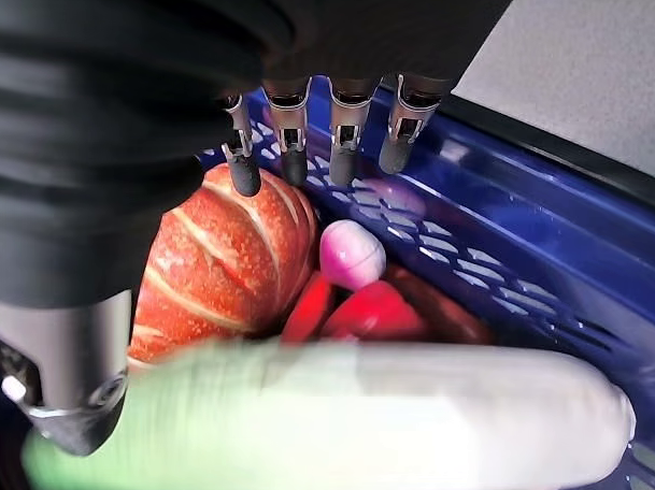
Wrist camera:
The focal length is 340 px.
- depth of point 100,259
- 5 centimeters
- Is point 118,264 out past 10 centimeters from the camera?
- no
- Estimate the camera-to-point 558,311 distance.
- 17 centimeters
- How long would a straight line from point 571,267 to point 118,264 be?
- 16 centimeters
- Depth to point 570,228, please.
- 14 centimeters
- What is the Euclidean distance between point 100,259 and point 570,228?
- 16 centimeters
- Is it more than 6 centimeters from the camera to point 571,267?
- yes
